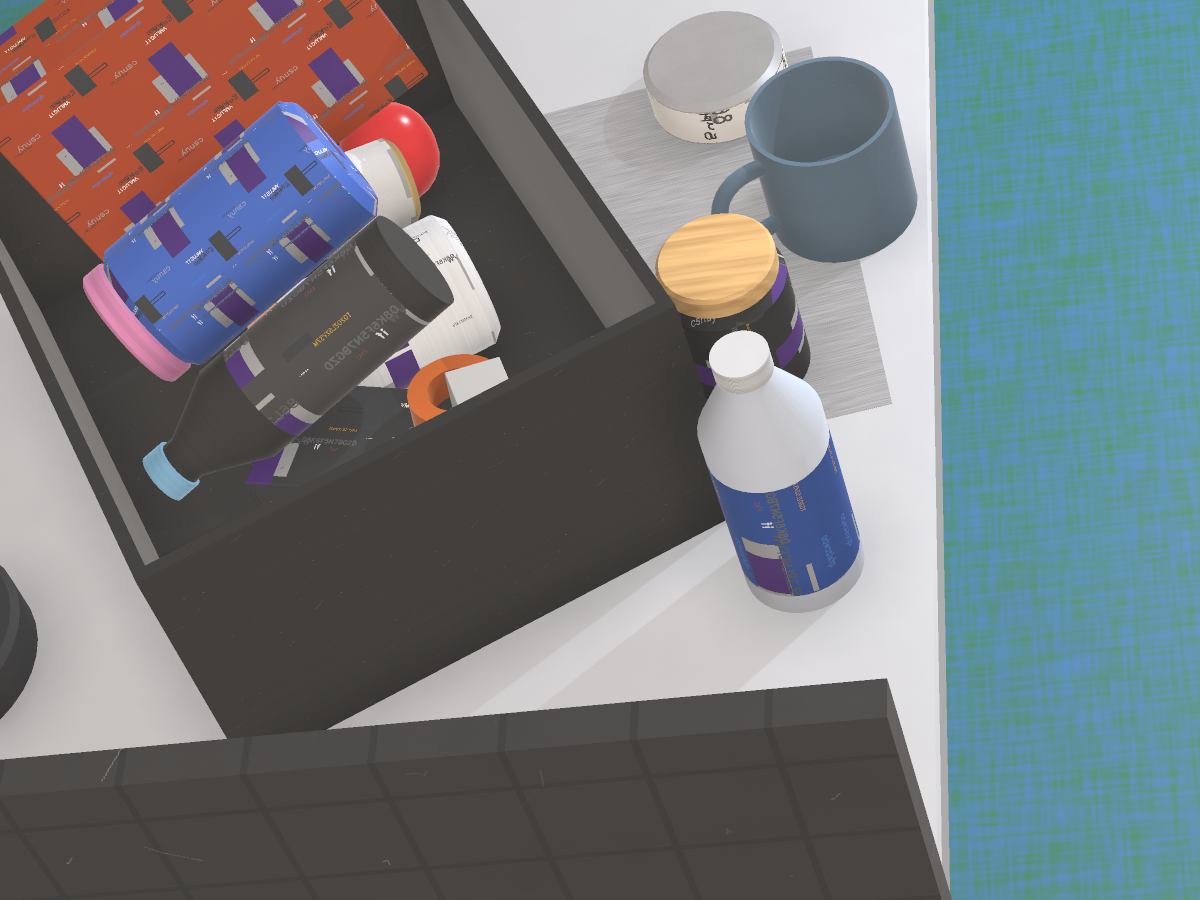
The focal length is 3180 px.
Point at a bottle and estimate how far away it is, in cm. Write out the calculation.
Position in the image: (303, 356)
Opposite edges: (155, 482), (424, 252)
Span in the image = √((424 - 155)² + (482 - 252)²) = 354 px
Physical span ≈ 18.9 cm
Distance = focal length · physical span / span in the image = 3180 · 18.9 / 354 = 169.8 cm
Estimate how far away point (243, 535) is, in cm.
156.6
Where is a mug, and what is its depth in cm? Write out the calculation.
Position in the image: (838, 190)
Opposite edges: (796, 253), (866, 63)
Span in the image = √((866 - 796)² + (253 - 63)²) = 202 px
Physical span ≈ 11.5 cm
Distance = focal length · physical span / span in the image = 3180 · 11.5 / 202 = 181.0 cm
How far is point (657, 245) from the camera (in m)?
1.85
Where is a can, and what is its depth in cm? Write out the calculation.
Position in the image: (711, 74)
Opposite edges: (672, 135), (745, 13)
Span in the image = √((745 - 672)² + (135 - 13)²) = 142 px
Physical span ≈ 8.7 cm
Distance = focal length · physical span / span in the image = 3180 · 8.7 / 142 = 194.8 cm
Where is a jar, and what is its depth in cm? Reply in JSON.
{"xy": [732, 290], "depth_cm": 168.7}
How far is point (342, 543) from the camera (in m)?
1.60
